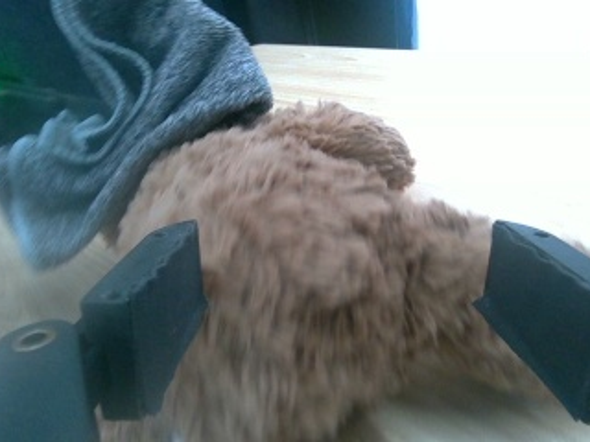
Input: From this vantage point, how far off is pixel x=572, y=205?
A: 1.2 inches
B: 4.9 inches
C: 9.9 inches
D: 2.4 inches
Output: C: 9.9 inches
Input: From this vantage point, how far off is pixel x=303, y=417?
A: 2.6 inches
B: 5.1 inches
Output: B: 5.1 inches
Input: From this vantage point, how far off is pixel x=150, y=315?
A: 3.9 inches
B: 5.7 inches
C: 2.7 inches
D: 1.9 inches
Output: C: 2.7 inches
